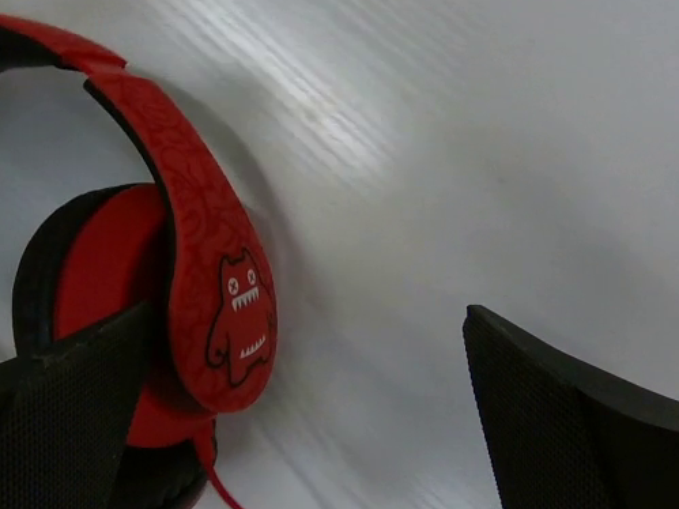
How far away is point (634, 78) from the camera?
0.19 m

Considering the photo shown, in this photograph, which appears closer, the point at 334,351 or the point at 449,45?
the point at 449,45

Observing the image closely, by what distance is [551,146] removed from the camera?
0.20m

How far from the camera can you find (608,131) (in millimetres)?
195

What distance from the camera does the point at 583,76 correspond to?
19.3 cm

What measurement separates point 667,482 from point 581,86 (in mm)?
166

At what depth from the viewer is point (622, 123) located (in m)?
0.19

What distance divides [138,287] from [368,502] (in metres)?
0.14

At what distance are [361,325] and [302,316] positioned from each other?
2.4 centimetres

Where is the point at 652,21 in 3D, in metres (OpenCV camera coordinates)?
(0.110, -0.082, 0.187)

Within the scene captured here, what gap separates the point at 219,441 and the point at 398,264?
11.2 centimetres

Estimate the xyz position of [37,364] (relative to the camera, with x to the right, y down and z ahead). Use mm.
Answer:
(-56, 20, 97)

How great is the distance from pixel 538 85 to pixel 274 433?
17.6 centimetres

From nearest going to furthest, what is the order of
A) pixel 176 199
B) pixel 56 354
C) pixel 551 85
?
pixel 56 354
pixel 176 199
pixel 551 85

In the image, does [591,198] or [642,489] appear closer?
[642,489]

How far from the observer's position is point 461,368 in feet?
0.71

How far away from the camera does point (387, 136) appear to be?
0.674 ft

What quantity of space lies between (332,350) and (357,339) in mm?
11

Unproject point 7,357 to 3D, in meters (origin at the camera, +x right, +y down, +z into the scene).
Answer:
(-0.155, 0.048, 0.244)

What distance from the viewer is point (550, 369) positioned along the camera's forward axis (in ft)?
0.32

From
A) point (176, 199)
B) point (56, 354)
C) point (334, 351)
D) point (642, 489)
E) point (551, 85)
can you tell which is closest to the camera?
point (642, 489)

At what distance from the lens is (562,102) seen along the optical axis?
7.68 inches
